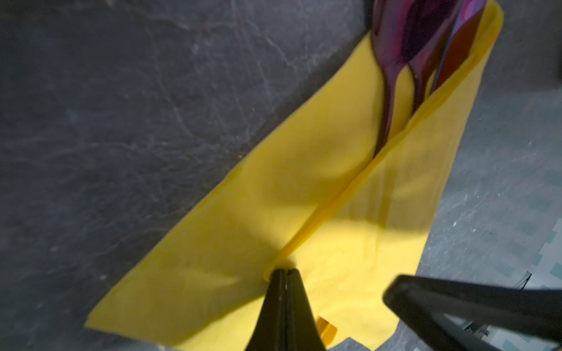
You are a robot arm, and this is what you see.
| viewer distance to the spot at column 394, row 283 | 7 cm |
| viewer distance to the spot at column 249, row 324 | 9 cm |
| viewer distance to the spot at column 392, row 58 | 8 cm |
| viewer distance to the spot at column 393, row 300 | 7 cm |
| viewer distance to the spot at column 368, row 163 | 9 cm |
